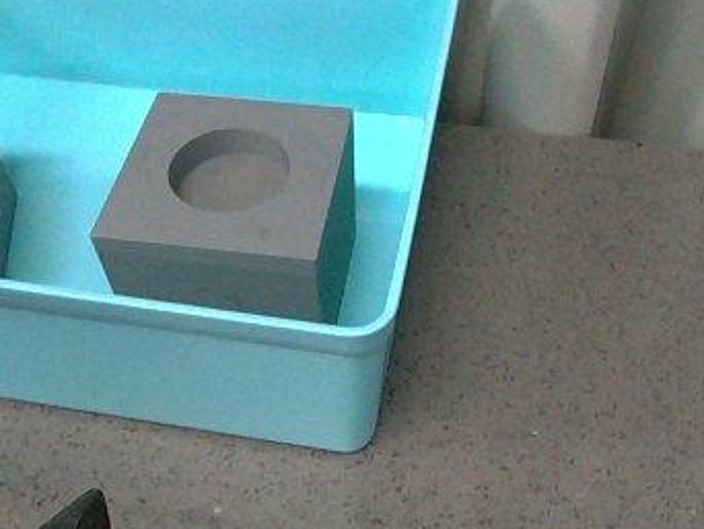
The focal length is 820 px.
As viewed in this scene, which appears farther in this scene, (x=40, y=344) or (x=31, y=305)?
(x=40, y=344)

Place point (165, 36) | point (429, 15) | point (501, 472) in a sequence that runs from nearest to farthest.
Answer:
point (501, 472), point (429, 15), point (165, 36)

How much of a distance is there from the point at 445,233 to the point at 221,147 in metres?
0.13

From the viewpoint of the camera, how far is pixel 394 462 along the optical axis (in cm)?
33.8

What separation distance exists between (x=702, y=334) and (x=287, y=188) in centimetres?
20.5

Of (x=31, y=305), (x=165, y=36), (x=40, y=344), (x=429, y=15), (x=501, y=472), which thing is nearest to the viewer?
(x=31, y=305)

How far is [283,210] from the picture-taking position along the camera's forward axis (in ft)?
1.06

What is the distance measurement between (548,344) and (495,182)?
0.11 metres

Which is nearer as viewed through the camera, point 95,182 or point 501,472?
point 501,472

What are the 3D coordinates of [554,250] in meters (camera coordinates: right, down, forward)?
(0.103, -0.007, 0.415)

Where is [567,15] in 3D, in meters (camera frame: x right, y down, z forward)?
(0.110, -0.127, 0.427)

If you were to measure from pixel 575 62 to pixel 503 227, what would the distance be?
0.10 metres

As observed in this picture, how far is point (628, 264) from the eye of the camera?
40.8 cm

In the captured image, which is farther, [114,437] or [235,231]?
[114,437]

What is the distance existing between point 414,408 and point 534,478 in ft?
0.19

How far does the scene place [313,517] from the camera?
322 mm

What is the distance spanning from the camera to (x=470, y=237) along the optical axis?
42.2 centimetres

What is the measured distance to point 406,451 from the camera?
0.34m

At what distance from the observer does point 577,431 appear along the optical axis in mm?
346

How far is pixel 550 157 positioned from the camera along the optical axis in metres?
0.46

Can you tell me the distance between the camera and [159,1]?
45.7 centimetres

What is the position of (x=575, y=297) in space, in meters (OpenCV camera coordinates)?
(0.108, 0.016, 0.394)

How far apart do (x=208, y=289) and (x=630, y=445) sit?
0.616ft
